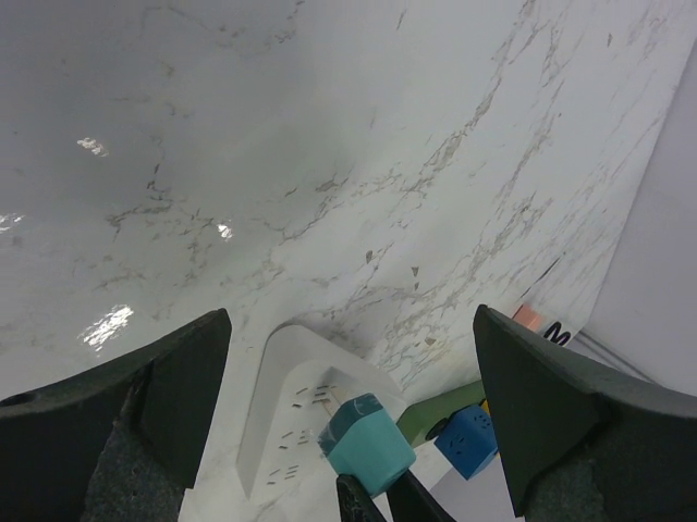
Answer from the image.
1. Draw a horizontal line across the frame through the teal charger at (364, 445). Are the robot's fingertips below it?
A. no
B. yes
A. no
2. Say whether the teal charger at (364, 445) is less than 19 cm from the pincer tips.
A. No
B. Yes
B. Yes
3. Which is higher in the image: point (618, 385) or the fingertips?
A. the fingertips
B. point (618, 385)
A. the fingertips
